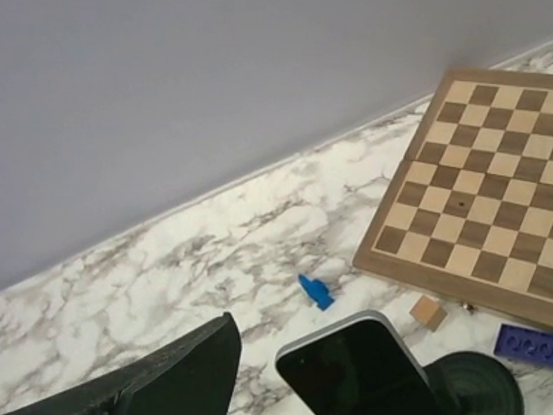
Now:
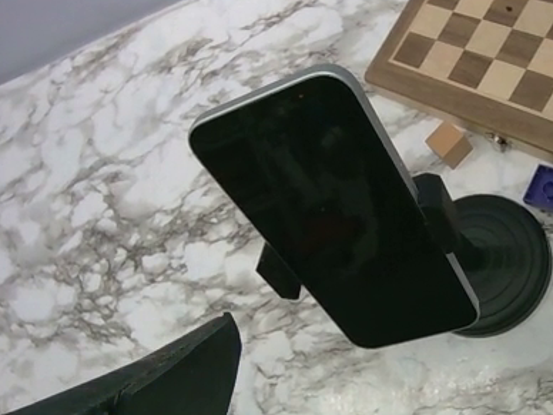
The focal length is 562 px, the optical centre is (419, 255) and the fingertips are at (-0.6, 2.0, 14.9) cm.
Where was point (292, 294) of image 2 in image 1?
out of view
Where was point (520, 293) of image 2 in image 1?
out of view
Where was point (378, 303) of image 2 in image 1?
out of view
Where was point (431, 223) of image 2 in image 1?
[440, 401]
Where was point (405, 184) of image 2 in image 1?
[420, 375]
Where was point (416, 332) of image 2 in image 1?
out of view
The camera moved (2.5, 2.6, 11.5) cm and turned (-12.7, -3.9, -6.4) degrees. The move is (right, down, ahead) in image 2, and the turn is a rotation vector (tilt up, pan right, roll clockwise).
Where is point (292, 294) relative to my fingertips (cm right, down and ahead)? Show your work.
Same point in image 1: out of view, so can't triangulate
Estimated depth ≈ 25.5 cm
Right of the camera = (x - centre x) * depth / focal length = (292 - 419) * 25.5 / 562 = -5.8 cm
Down from the camera = (y - centre y) * depth / focal length = (294 - 255) * 25.5 / 562 = 1.8 cm
From the fingertips = (right, down, depth) - fingertips = (-5.8, 1.8, 25.5) - (-0.6, 2.0, 14.9) = (-5.2, -0.2, 10.6) cm
Between the fingers? no
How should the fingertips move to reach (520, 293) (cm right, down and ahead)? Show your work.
Same point in image 1: out of view, so can't triangulate
Estimated depth ≈ 40.6 cm
Right of the camera = (x - centre x) * depth / focal length = (520 - 419) * 40.6 / 562 = 7.3 cm
Down from the camera = (y - centre y) * depth / focal length = (293 - 255) * 40.6 / 562 = 2.7 cm
From the fingertips = (right, down, depth) - fingertips = (7.3, 2.7, 40.6) - (-0.6, 2.0, 14.9) = (7.9, 0.7, 25.7) cm
Between the fingers? no
